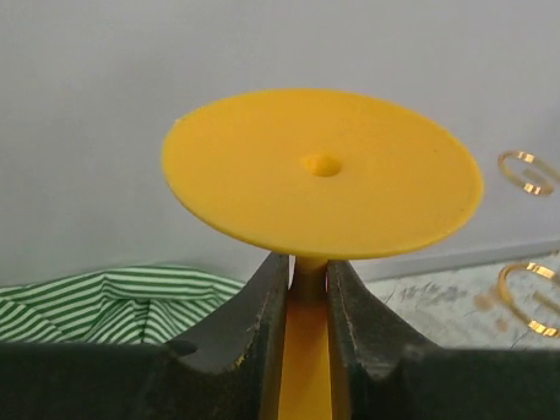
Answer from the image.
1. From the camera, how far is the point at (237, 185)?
The point at (237, 185) sits about 10.4 centimetres away.
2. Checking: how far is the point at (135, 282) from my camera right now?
I'd say 52.5 centimetres.
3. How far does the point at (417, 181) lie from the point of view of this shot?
Estimated at 10.7 centimetres.
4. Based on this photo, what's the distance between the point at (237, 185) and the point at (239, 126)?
About 2.4 centimetres, straight-line.
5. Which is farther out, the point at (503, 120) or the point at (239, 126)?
The point at (503, 120) is the farther one.
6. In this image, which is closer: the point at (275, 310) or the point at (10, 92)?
The point at (275, 310) is closer to the camera.
